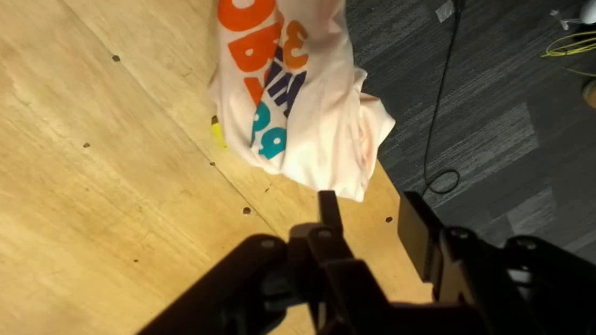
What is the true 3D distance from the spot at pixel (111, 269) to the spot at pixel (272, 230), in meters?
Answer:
approx. 0.179 meters
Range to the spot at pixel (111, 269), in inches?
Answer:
approx. 16.8 inches
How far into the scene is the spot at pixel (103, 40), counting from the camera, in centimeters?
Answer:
approx. 30.8 centimeters
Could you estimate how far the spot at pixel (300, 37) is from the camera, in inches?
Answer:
approx. 12.0 inches
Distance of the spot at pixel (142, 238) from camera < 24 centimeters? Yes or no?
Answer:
no
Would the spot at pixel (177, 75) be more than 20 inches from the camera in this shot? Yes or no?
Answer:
no
